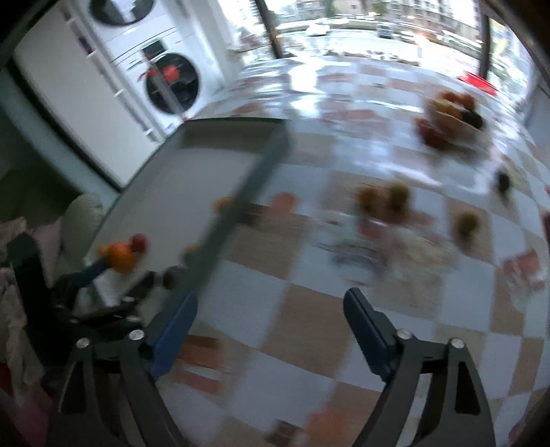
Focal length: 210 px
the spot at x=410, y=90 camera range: 0.259 meters
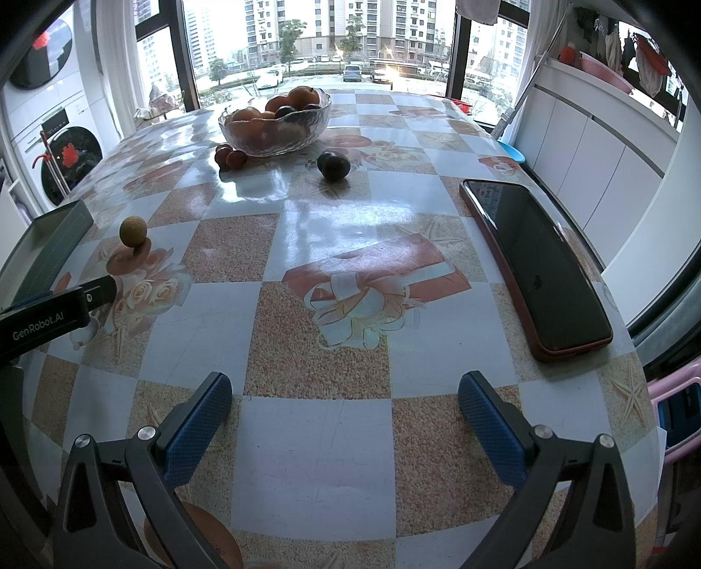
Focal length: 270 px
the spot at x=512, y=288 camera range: 0.138 meters
